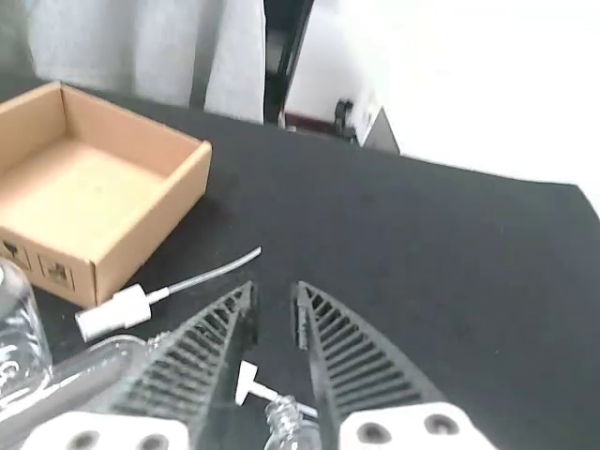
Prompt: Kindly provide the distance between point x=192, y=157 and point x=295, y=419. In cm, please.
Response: Approximately 20.9 centimetres

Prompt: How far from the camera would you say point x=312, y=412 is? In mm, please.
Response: Approximately 268 millimetres

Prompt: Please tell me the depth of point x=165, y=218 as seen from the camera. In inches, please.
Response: Approximately 13.0 inches

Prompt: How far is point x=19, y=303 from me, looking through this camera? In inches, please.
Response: Approximately 7.8 inches

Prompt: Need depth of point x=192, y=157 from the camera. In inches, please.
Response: Approximately 13.5 inches

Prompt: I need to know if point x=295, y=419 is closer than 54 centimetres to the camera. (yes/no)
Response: Yes

